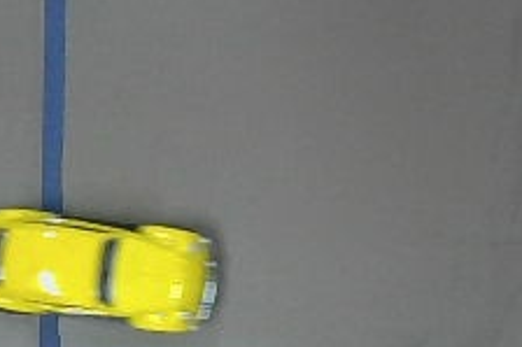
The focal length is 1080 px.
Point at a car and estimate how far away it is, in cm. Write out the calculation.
Position in the image: (33, 259)
Opposite edges: (84, 312), (96, 222)
Apparent span = √((96 − 84)² + (312 − 222)²) = 91 px
Real span ≈ 4.1 cm
Distance from the camera = focal length × real span ÷ apparent span = 1080 × 4.1 ÷ 91 = 48.7 cm
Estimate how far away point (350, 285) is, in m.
0.507
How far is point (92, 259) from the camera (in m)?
0.483
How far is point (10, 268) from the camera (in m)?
0.487
